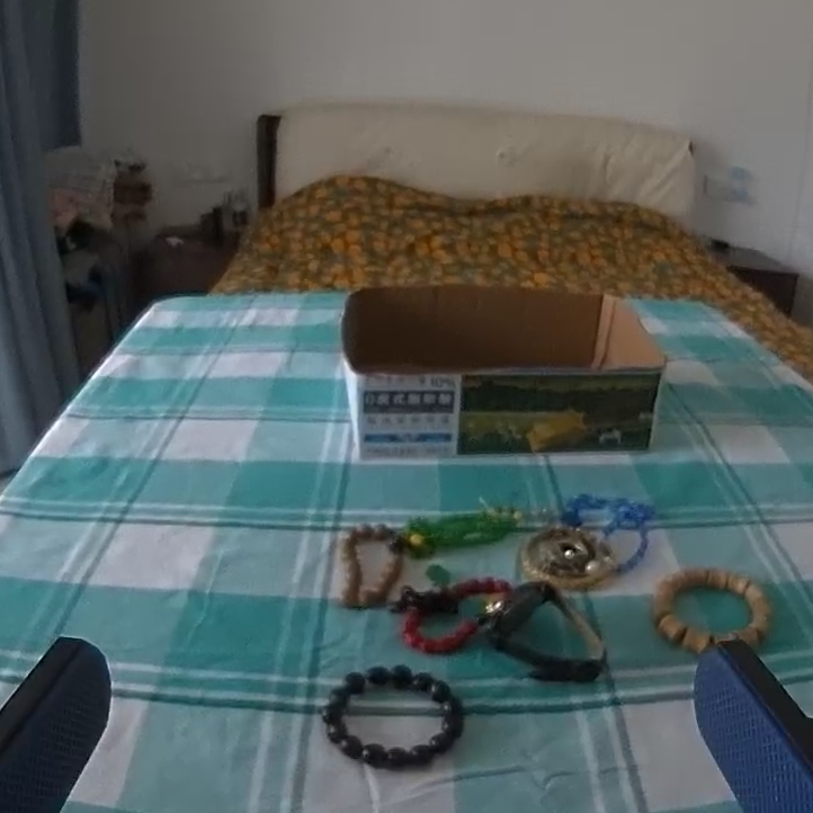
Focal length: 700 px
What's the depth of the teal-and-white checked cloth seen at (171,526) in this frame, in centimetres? 51.1 centimetres or so.
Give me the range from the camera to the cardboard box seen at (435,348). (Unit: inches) The cardboard box seen at (435,348) sits about 30.2 inches away.
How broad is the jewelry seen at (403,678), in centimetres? Looks like 7.7 centimetres.
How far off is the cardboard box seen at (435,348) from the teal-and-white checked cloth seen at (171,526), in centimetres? 37.5 centimetres
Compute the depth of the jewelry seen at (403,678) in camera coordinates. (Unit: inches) Roughly 15.0 inches.
